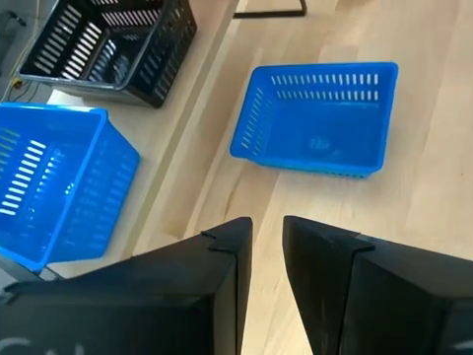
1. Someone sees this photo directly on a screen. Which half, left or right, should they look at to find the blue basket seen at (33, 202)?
left
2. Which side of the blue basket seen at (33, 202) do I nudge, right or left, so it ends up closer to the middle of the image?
left
